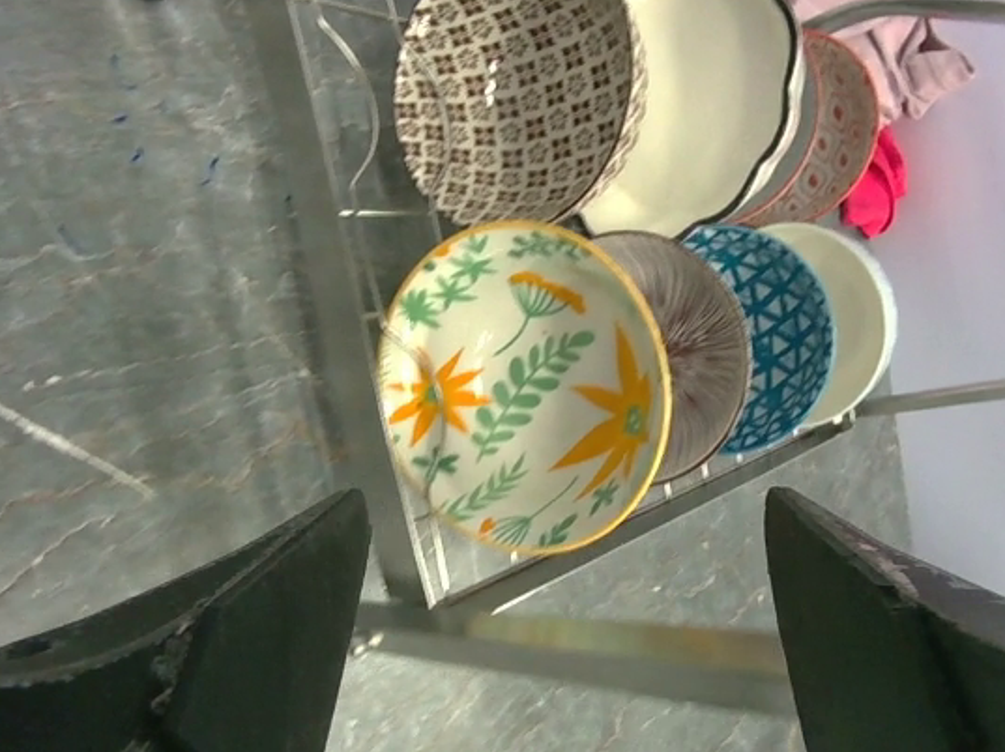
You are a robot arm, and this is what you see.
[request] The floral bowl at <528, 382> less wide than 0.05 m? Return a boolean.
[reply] False
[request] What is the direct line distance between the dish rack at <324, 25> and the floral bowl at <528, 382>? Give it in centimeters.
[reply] Looks like 19.6 cm.
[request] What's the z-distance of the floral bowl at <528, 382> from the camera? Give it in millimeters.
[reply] That's 294 mm.
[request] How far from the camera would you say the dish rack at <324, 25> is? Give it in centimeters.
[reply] Roughly 33.3 cm.
